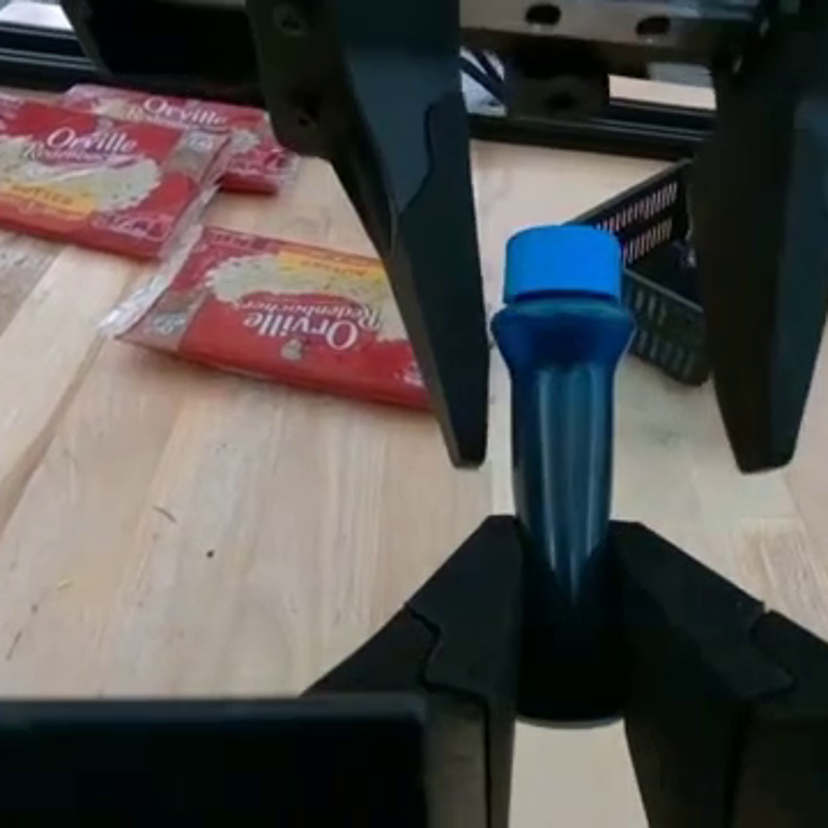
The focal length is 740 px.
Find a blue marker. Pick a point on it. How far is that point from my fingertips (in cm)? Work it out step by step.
Where the fingertips would meet: pixel (556, 546), depth ≈ 10.9 cm
Blue marker: pixel (562, 438), depth ≈ 9.3 cm
Forward = object depth - fingertip depth = 9.3 - 10.9 = -1.6 cm
Right of the fingertips ≈ -0.1 cm
Down from the fingertips ≈ -1.6 cm
Distance = √(forward² + right² + down²) = √((-1.6)² + (-0.1)² + (-1.6)²) = 2.3 cm
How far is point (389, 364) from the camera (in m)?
0.34
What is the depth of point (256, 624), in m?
0.26
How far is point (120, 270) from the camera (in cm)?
39.4
